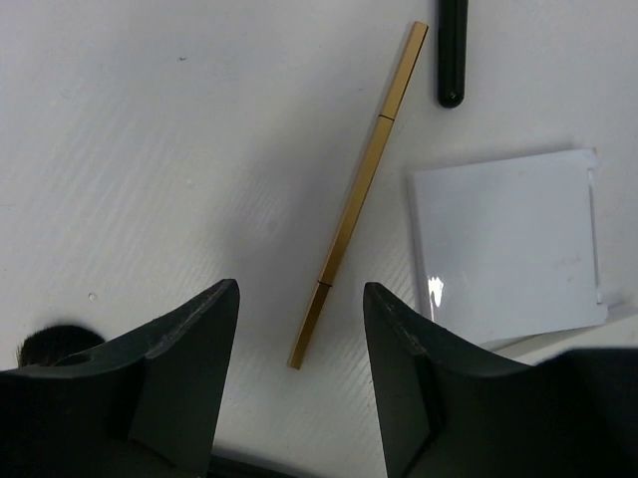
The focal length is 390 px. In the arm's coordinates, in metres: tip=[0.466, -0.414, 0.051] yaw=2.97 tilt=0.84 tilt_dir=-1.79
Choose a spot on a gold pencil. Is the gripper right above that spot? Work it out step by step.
Gold pencil: at (359, 189)
Going straight down, the gripper lands at: (300, 283)
Offset right in the image ≈ 0.025 m
Offset up in the image ≈ 0.040 m
Image right, in the arm's axes = (cos(yaw), sin(yaw)) = (cos(2.97), sin(2.97)) = (-0.985, 0.171)
Image up, in the arm's axes = (-sin(yaw), cos(yaw)) = (-0.171, -0.985)
Move = offset right × image right + offset up × image up = 0.025 × (-0.985, 0.171) + 0.040 × (-0.171, -0.985) = (-0.031, -0.035) m
New position = tip + move = (0.466, -0.414) + (-0.031, -0.035) = (0.435, -0.449) m
Length of the move = √((-0.031)² + (-0.035)²) = 0.047 m
Lined up (within 0.02 m)? 0.047 ≥ 0.02, so no
